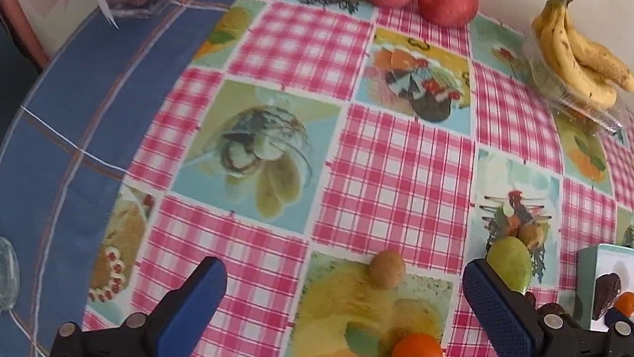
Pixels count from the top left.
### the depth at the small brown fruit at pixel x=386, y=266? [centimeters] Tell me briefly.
The distance from the camera to the small brown fruit at pixel x=386, y=266 is 18.4 cm.

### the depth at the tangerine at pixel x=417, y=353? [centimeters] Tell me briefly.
The distance from the camera to the tangerine at pixel x=417, y=353 is 15.6 cm.

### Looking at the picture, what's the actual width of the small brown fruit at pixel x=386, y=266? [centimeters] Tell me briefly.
The estimated width of the small brown fruit at pixel x=386, y=266 is 2.5 cm.

